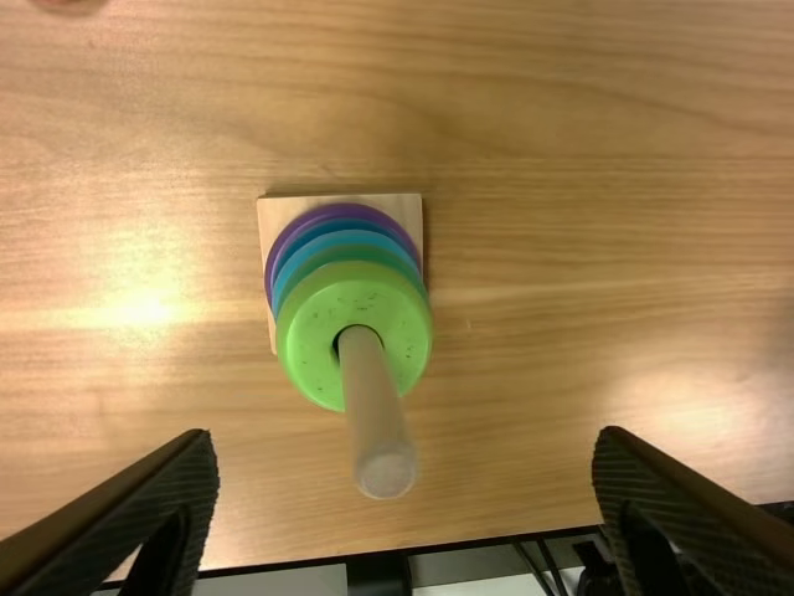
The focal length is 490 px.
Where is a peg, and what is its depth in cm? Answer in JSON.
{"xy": [375, 411], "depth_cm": 11.4}
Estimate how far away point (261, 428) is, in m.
0.294
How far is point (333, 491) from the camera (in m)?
0.315
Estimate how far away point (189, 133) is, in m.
0.242
